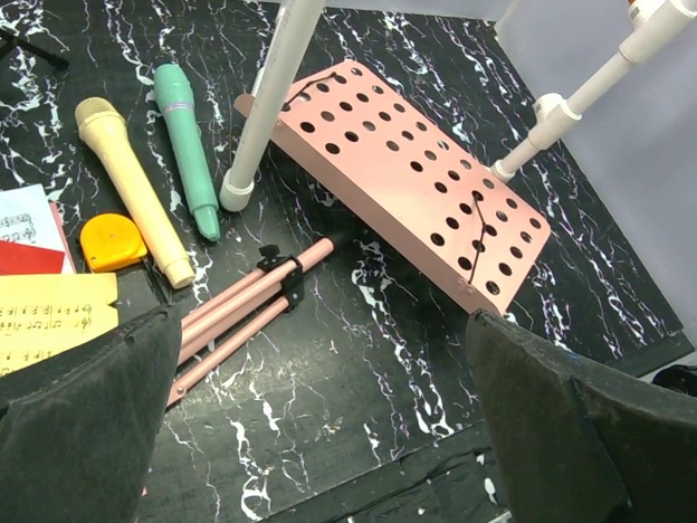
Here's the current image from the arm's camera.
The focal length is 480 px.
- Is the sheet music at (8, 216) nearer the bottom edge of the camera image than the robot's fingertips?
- No.
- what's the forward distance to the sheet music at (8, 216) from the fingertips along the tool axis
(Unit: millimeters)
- 240 mm.
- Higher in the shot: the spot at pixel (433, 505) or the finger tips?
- The finger tips.
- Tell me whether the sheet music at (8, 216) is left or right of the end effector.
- Left.
